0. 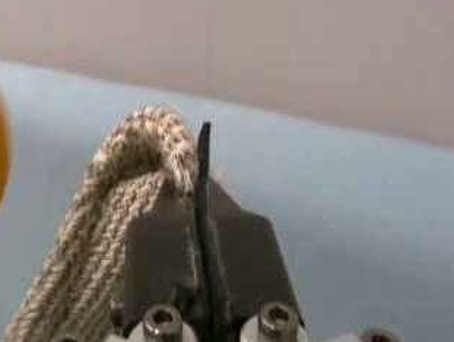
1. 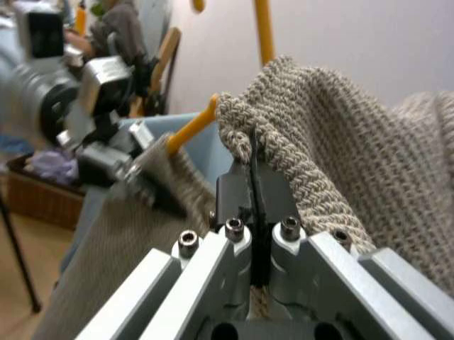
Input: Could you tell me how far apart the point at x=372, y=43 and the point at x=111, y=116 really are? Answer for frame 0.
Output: As the crow flies, the point at x=372, y=43 to the point at x=111, y=116 is 286 millimetres.
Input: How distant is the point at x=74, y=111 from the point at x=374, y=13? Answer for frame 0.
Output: The straight-line distance between the point at x=374, y=13 and the point at x=74, y=111 is 339 millimetres.
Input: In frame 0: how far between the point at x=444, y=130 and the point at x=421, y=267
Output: The 3D distance between the point at x=444, y=130 and the point at x=421, y=267 comes to 127 millimetres.
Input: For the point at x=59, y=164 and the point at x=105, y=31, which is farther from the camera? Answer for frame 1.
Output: Of the point at x=59, y=164 and the point at x=105, y=31, the more remote from the camera is the point at x=105, y=31.
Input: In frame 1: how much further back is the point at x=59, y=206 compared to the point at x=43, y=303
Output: With the point at x=43, y=303 set to zero depth, the point at x=59, y=206 sits at 313 millimetres.
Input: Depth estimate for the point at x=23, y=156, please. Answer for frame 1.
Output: The z-distance from the camera to the point at x=23, y=156 is 1304 millimetres.
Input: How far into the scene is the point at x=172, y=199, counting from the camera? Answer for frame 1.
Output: The point at x=172, y=199 lies at roughly 245 millimetres from the camera.
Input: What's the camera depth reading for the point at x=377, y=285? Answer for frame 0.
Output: The z-distance from the camera to the point at x=377, y=285 is 379 millimetres.
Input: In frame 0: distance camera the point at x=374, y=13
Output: The point at x=374, y=13 appears at a camera distance of 456 millimetres.
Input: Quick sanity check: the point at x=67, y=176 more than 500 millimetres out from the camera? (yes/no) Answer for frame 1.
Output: yes
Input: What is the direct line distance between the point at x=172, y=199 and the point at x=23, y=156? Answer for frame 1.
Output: Between the point at x=172, y=199 and the point at x=23, y=156, the distance is 1534 millimetres.
